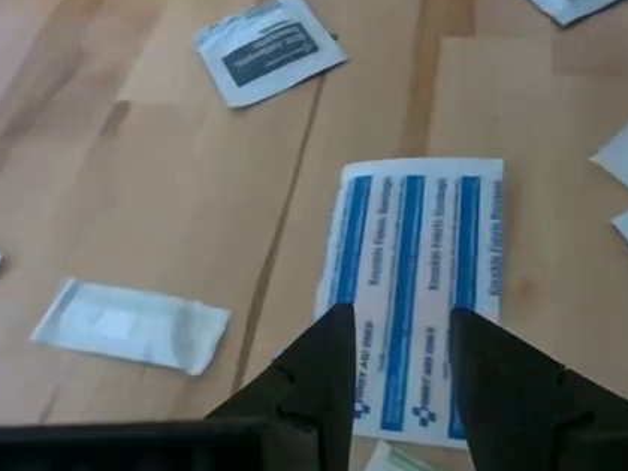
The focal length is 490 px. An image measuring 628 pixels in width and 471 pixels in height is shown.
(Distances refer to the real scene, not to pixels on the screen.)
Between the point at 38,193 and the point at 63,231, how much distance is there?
0.023m

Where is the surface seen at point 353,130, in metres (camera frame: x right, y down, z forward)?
(0.015, -0.038, 0.178)

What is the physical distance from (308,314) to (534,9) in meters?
0.157

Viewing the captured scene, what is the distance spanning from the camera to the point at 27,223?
185mm

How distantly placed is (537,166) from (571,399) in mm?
112

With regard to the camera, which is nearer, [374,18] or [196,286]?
[196,286]

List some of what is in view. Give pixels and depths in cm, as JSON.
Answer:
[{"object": "striped packet", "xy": [413, 295], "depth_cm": 14.3}]

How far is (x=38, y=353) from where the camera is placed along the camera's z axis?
158 millimetres

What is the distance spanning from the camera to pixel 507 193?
0.153 metres

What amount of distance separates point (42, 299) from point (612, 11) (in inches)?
9.35

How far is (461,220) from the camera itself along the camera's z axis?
0.151 meters

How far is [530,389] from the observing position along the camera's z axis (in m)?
0.065

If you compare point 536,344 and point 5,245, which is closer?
point 536,344

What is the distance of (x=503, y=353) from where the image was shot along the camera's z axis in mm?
78

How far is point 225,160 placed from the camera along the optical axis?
0.598 ft

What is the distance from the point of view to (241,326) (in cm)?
14.9

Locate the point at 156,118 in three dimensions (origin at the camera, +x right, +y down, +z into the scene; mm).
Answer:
(-62, -46, 200)

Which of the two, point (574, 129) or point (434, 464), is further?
point (574, 129)
